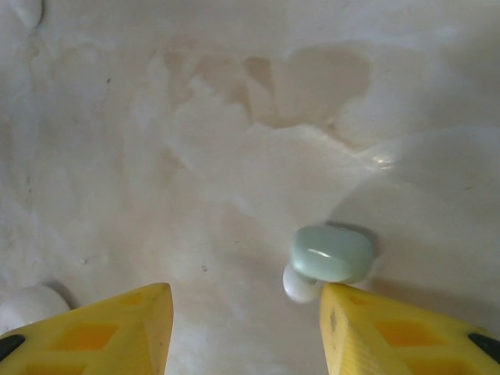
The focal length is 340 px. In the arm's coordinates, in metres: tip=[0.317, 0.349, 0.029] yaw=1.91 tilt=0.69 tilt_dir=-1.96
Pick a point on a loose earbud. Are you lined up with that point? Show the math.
Loose earbud: at (331, 252)
Going straight down, the gripper lands at: (273, 282)
Gap right in the picture ≈ 0.020 m
Gap up in the picture ≈ 0.013 m
Picture right, in the arm's axes = (cos(yaw), sin(yaw)) = (cos(1.91), sin(1.91)) = (-0.333, 0.943)
Picture up, in the arm's axes = (-sin(yaw), cos(yaw)) = (-0.943, -0.333)
Move = gap right × picture right + gap up × picture up = 0.020 × (-0.333, 0.943) + 0.013 × (-0.943, -0.333) = (-0.019, 0.015) m
New position = tip + move = (0.317, 0.349) + (-0.019, 0.015) = (0.298, 0.364) m
Length of the move = √((-0.019)² + 0.015²) = 0.024 m
Lined up (within 0.02 m)? 0.024 ≥ 0.02, so no
